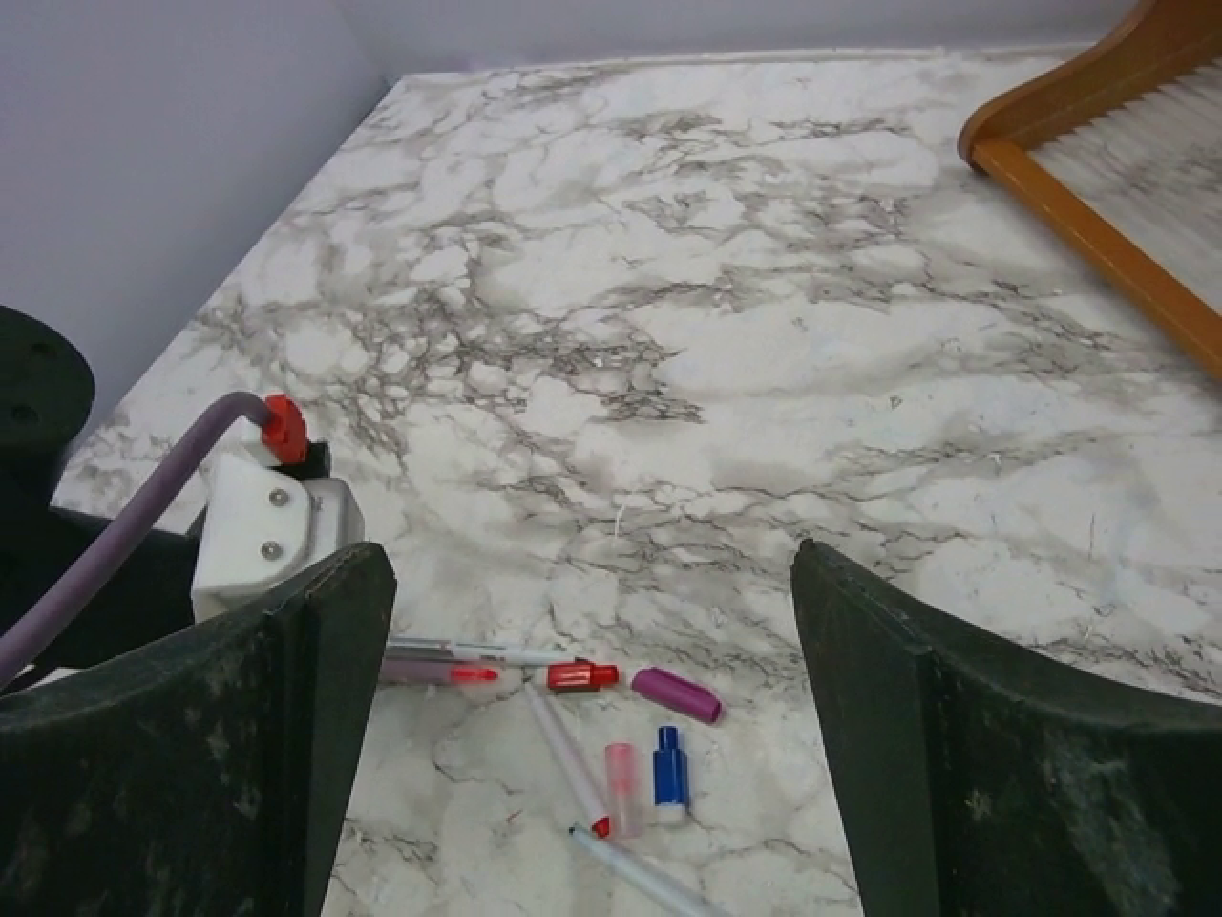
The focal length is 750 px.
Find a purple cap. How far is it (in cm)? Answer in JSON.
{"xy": [680, 696], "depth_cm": 34.2}
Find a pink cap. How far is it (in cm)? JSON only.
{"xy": [621, 755], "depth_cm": 33.7}
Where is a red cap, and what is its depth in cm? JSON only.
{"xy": [566, 677], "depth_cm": 36.3}
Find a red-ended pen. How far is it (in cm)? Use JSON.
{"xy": [409, 667], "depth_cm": 40.2}
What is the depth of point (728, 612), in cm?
36.4
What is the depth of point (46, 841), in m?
0.061
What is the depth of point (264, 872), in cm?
9.7
